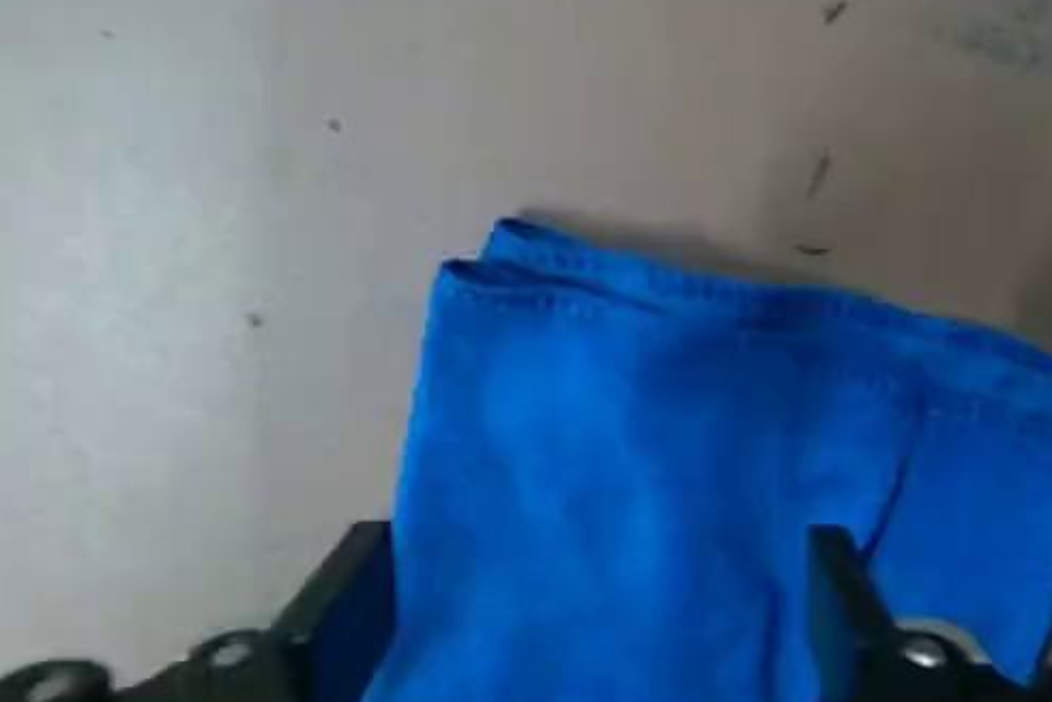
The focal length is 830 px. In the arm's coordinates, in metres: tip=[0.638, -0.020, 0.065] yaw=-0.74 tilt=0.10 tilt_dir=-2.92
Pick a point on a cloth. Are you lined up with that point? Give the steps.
Cloth: pixel (636, 430)
Where the gripper would land: (627, 442)
Error right in the image ≈ 0.002 m
Error up in the image ≈ 0.003 m
Image right, in the arm's axes = (cos(yaw), sin(yaw)) = (cos(-0.74), sin(-0.74)) = (0.738, -0.674)
Image up, in the arm's axes = (-sin(yaw), cos(yaw)) = (0.674, 0.738)
Move = error right · image right + error up · image up = 0.002 · (0.738, -0.674) + 0.003 · (0.674, 0.738) = (0.003, 0.001) m
New position = tip + move = (0.638, -0.020) + (0.003, 0.001) = (0.641, -0.019) m
Distance to move = √(0.003² + 0.001²) = 0.003 m
Lined up (within 0.02 m)? 0.003 < 0.02, so yes
